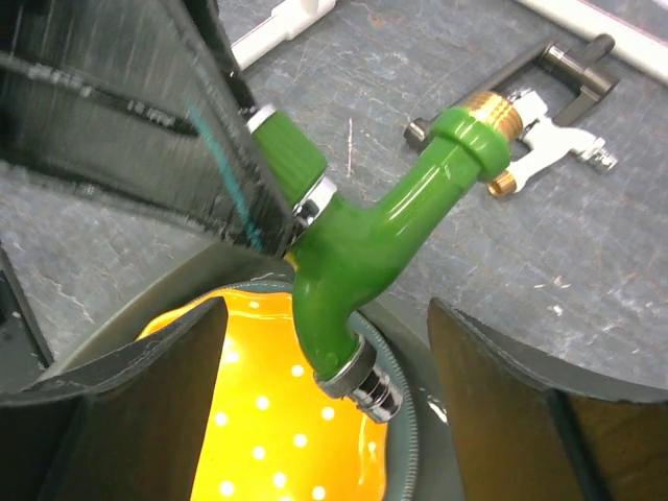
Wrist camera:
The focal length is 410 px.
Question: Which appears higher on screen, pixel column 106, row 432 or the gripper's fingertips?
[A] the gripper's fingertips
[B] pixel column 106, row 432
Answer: [A] the gripper's fingertips

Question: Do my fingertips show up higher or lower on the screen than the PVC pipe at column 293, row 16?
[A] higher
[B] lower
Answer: [B] lower

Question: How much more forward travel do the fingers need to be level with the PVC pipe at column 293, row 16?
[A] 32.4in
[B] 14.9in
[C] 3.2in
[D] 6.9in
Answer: [B] 14.9in

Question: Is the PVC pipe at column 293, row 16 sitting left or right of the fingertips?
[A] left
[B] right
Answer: [A] left

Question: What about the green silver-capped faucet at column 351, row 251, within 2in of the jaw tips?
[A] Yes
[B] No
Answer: [A] Yes

